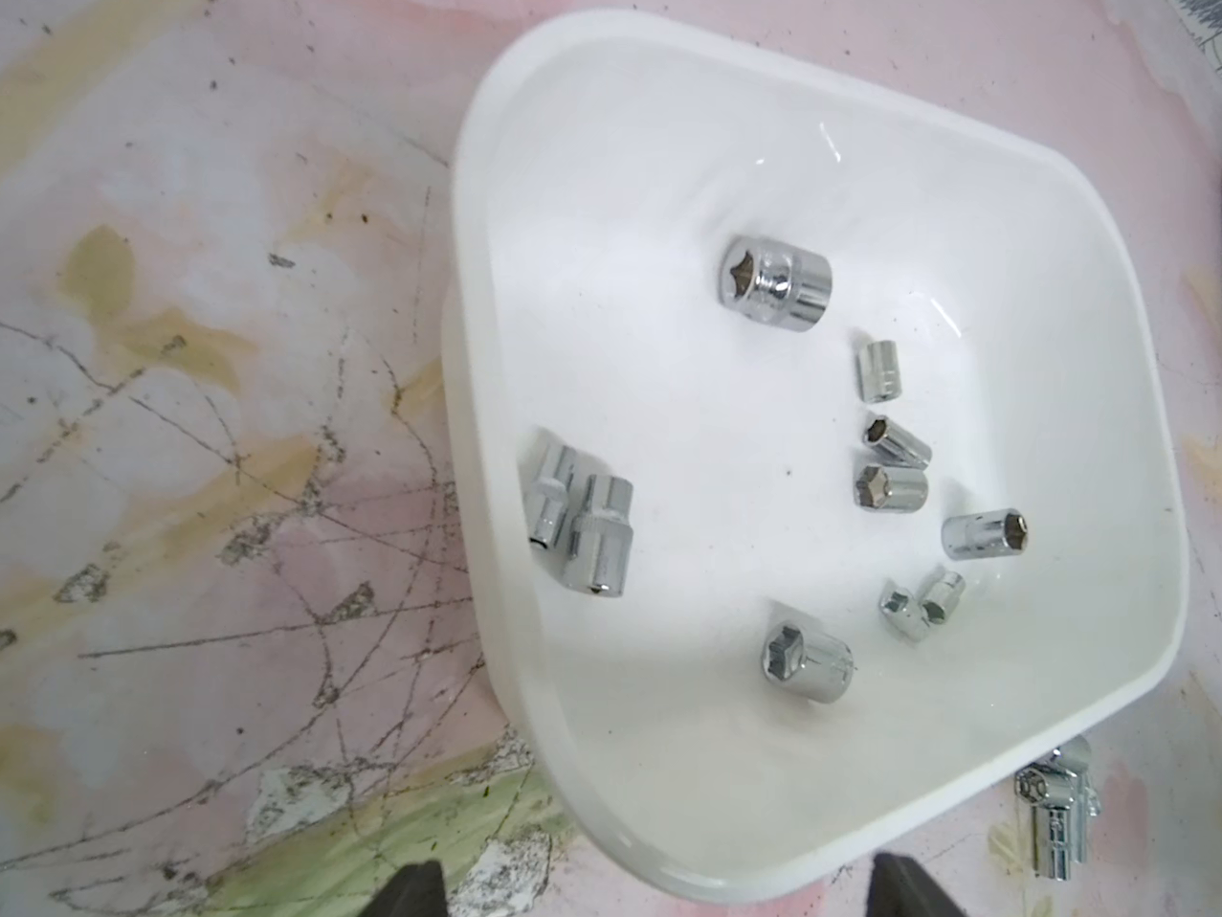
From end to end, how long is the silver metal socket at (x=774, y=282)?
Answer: about 0.037 m
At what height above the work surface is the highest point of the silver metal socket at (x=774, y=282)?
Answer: about 0.024 m
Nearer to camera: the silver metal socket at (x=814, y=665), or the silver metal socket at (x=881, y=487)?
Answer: the silver metal socket at (x=814, y=665)
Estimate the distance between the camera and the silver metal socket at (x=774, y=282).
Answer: about 0.203 m
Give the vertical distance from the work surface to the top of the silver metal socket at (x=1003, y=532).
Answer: about 0.022 m
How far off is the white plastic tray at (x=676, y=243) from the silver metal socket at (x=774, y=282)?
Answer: about 0.033 m
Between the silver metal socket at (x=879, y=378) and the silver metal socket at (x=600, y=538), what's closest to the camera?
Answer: the silver metal socket at (x=600, y=538)
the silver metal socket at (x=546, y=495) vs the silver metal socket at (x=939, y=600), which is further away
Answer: the silver metal socket at (x=939, y=600)
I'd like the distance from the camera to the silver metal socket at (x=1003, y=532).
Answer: about 0.245 m
